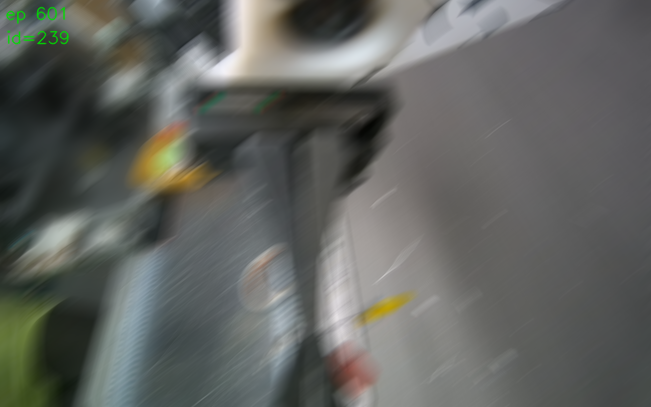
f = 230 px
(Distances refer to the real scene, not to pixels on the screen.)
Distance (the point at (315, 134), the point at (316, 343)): 2.9 inches
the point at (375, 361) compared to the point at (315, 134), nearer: the point at (315, 134)
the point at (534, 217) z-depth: 14.2 inches
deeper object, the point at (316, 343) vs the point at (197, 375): the point at (197, 375)
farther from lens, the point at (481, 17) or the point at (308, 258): the point at (481, 17)
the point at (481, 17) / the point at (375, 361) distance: 30.1 inches
